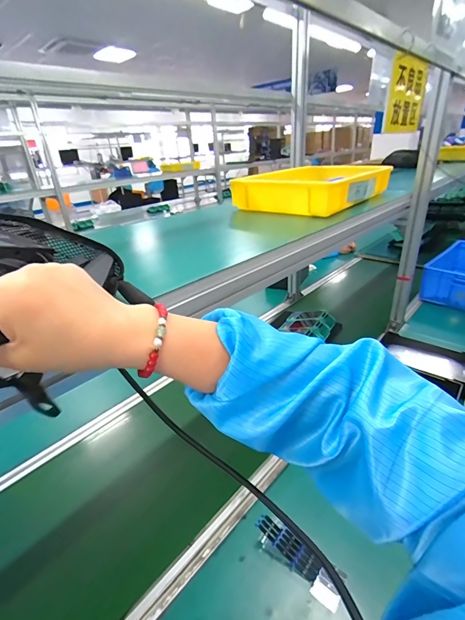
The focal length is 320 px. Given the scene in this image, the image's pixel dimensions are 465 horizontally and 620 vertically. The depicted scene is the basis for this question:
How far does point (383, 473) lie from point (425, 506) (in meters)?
0.027

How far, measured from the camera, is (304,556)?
0.550 metres

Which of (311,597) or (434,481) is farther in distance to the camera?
(311,597)

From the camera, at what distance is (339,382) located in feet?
0.843

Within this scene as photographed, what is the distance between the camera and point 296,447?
0.288 meters

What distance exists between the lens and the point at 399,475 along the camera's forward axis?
21.1cm

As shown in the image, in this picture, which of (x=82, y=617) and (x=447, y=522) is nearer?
(x=447, y=522)

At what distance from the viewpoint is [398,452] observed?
8.47 inches

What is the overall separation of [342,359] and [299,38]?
4.220 feet

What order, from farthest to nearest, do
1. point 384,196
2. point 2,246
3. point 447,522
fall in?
point 384,196 → point 2,246 → point 447,522

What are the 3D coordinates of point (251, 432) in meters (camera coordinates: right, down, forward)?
(0.014, 0.093, 0.246)

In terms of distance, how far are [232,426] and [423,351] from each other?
97.5 cm

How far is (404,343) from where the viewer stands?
1.045 metres

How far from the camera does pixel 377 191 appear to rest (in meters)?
0.965

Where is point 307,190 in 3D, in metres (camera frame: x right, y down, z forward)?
(0.169, -0.269, 0.723)

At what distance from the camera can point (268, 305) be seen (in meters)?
1.438

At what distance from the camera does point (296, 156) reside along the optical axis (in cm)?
123.4

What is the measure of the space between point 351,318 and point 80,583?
43.45 inches

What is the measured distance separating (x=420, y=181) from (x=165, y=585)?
4.156 feet

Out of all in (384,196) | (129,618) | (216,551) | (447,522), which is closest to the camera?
(447,522)

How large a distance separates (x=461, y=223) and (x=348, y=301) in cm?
177.5

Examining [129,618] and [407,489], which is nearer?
[407,489]

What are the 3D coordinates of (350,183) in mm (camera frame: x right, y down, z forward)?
(284, -305, 778)
